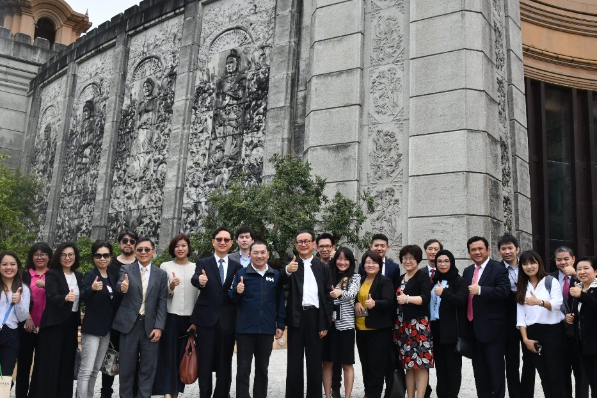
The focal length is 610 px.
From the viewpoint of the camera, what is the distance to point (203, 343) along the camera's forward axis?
5976 mm

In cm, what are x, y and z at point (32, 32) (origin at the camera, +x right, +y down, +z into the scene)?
(-1266, -788, 2890)

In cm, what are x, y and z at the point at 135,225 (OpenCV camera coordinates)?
(-492, 81, 1826)

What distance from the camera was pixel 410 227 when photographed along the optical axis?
11.2m

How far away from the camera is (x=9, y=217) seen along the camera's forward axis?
12.4 metres

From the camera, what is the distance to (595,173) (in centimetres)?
1762

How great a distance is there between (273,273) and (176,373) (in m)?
1.40

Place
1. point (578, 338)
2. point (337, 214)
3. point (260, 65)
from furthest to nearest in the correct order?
1. point (260, 65)
2. point (337, 214)
3. point (578, 338)

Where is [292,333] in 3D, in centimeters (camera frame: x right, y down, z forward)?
(-6, 137, 613)

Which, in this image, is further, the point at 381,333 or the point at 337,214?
the point at 337,214

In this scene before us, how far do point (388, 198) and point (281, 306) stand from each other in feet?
19.2

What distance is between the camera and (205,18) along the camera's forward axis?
1802 cm

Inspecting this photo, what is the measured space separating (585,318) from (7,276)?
208 inches

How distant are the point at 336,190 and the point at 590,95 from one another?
10226mm

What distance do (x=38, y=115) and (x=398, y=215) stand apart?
784 inches

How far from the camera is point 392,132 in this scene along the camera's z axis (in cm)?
1197

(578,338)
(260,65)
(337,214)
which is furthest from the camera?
(260,65)

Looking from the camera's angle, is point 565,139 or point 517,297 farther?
point 565,139

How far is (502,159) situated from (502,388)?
7.32m

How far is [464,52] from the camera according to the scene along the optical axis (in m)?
11.5

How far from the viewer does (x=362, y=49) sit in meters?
12.7

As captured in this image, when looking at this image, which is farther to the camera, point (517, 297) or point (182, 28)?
point (182, 28)

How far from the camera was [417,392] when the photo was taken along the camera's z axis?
6.12 meters
